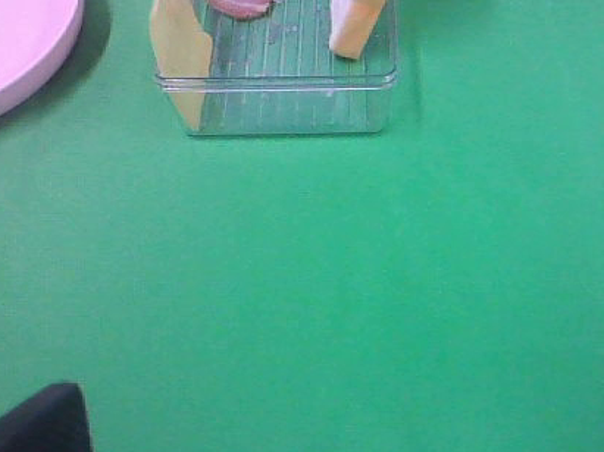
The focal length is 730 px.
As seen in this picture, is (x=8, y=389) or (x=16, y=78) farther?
(x=16, y=78)

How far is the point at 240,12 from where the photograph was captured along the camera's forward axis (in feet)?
1.637

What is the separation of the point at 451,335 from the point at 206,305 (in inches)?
4.89

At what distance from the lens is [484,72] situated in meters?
0.457

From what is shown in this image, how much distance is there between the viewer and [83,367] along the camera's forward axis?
0.364 meters

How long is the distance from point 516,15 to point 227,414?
32.2 centimetres

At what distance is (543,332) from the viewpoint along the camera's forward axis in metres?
0.353

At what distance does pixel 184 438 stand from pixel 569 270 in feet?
0.680

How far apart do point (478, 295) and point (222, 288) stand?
0.131 m

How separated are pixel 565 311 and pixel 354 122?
160 millimetres

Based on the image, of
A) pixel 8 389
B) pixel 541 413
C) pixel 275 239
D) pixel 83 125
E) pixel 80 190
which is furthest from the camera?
pixel 83 125

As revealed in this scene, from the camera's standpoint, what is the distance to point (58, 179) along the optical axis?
0.432m

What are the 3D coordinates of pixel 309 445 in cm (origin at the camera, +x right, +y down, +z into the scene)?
(0.3, 9.9, 33.3)

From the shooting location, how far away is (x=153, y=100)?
1.519 feet

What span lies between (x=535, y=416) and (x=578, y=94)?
0.210 meters

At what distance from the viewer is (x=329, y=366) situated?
0.353m

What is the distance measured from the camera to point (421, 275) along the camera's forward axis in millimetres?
377

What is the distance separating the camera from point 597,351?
34.5 centimetres

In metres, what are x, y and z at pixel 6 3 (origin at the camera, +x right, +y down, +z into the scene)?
(-0.194, -0.147, 0.508)

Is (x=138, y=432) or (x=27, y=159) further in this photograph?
(x=27, y=159)

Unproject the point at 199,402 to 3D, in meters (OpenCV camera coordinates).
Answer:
(-0.048, 0.083, 0.349)

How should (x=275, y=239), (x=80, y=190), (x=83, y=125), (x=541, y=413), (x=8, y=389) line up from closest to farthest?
(x=541, y=413) → (x=8, y=389) → (x=275, y=239) → (x=80, y=190) → (x=83, y=125)

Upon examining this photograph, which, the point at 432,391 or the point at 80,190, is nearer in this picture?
the point at 432,391
